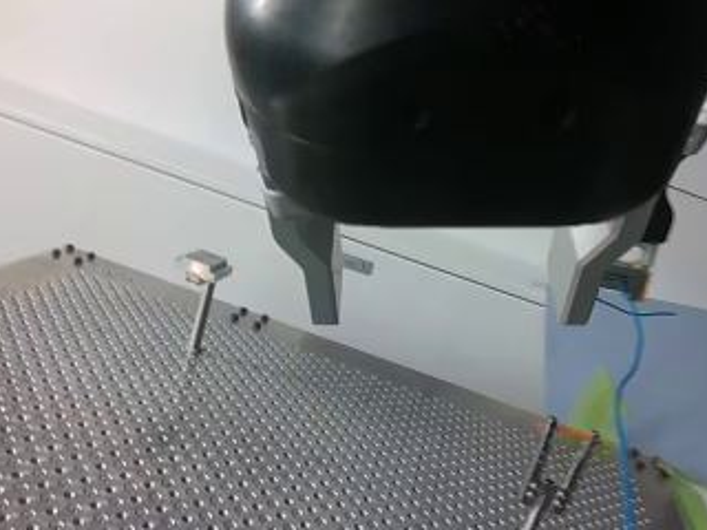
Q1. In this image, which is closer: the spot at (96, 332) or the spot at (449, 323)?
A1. spot at (96, 332)

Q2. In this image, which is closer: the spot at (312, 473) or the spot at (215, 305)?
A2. spot at (312, 473)

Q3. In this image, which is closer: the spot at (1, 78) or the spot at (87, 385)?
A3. spot at (87, 385)

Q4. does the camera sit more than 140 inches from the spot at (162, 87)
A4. No

